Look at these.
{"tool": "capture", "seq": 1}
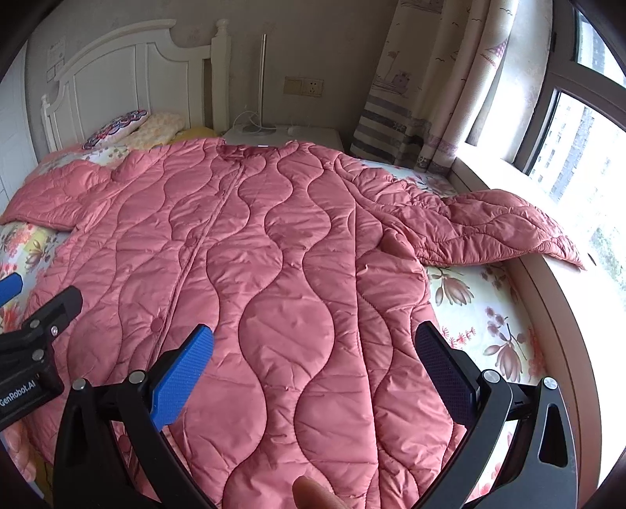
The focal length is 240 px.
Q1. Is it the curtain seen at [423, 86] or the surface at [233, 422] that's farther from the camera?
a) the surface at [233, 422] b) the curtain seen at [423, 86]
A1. b) the curtain seen at [423, 86]

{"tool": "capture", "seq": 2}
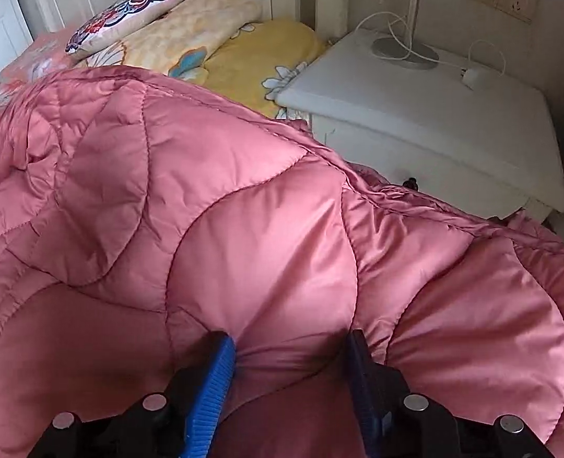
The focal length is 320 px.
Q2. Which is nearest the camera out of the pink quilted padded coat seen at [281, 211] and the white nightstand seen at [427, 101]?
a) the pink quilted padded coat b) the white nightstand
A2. a) the pink quilted padded coat

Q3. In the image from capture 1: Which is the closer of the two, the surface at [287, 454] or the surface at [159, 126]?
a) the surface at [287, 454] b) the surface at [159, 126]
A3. a) the surface at [287, 454]

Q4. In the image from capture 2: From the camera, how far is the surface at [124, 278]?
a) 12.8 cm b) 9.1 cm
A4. a) 12.8 cm

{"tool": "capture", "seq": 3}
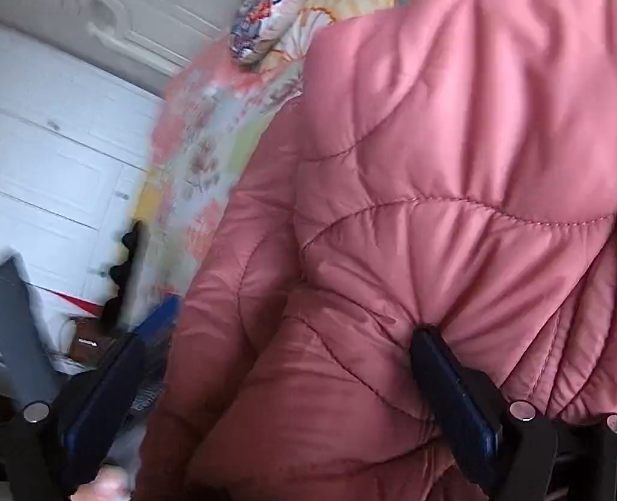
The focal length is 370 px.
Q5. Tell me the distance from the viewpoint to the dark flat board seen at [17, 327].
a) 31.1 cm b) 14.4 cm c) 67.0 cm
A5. b) 14.4 cm

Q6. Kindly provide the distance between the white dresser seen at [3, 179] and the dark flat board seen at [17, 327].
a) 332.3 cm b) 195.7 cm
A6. b) 195.7 cm

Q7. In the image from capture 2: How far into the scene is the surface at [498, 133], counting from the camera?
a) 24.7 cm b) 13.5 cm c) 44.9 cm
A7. c) 44.9 cm

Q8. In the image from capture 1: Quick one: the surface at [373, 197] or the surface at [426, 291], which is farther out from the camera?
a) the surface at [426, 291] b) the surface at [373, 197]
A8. b) the surface at [373, 197]

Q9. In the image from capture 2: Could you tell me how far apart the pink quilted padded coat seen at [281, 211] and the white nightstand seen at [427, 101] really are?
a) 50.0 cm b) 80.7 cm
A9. a) 50.0 cm

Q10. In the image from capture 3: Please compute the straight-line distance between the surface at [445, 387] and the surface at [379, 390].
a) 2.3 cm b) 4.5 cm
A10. a) 2.3 cm

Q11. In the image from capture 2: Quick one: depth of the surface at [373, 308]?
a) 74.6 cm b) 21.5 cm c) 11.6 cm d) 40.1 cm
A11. c) 11.6 cm

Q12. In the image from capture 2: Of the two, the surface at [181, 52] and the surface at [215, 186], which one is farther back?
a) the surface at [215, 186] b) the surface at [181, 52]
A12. b) the surface at [181, 52]

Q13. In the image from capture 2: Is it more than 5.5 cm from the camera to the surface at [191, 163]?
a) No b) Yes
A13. b) Yes

